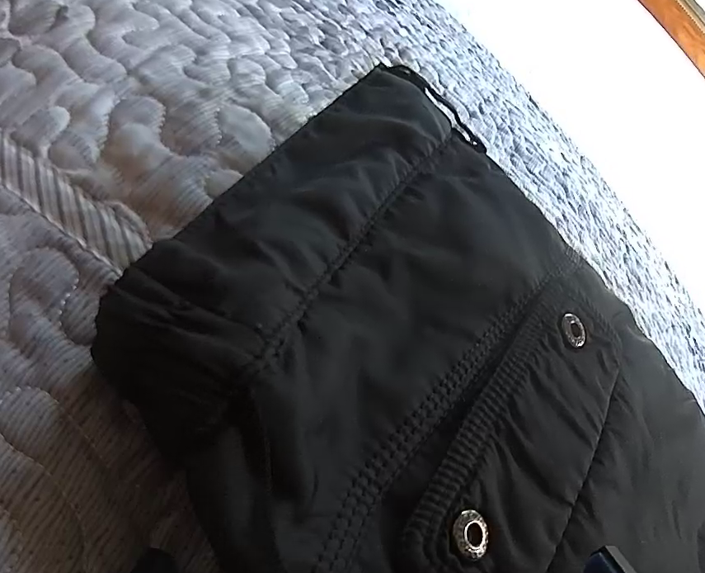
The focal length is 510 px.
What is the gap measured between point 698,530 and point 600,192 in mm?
442

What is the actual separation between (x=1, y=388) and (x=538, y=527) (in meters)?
0.142

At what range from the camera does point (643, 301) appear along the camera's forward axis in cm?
40.4

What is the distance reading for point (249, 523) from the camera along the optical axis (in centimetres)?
8.1

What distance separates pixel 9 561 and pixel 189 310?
0.069 metres

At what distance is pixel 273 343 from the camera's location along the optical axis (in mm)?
95

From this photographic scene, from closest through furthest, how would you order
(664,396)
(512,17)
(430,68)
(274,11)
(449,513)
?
(449,513)
(664,396)
(274,11)
(430,68)
(512,17)

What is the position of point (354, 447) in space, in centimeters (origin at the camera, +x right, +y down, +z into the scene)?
(0.0, 3.5, 10.7)

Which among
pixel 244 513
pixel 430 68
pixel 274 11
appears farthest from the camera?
pixel 430 68

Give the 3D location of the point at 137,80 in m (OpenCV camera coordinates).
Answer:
(-0.083, -0.085, 0.175)

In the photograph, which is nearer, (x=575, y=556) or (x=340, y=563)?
(x=340, y=563)

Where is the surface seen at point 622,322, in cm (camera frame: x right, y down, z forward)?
(11.1, 1.0, 18.8)

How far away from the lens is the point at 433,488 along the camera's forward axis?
0.107 m

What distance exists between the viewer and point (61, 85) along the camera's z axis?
0.519ft

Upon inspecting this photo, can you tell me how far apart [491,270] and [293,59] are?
16.7 cm

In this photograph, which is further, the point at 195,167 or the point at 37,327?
the point at 195,167

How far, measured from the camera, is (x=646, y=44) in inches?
59.25

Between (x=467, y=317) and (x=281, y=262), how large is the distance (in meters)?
0.059

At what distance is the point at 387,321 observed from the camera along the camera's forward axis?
129mm

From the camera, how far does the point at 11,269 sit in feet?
0.387

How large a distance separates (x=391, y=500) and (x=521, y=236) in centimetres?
10.5

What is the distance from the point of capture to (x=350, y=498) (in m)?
0.099

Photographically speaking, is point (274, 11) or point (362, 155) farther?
point (274, 11)
